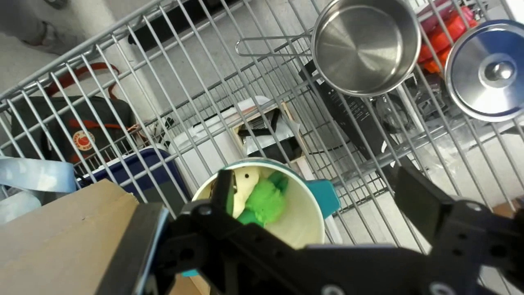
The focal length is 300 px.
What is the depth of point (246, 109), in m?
0.737
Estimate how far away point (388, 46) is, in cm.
29.8
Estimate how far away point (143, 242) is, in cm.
9.5
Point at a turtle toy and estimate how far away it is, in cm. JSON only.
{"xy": [265, 200], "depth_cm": 28.5}
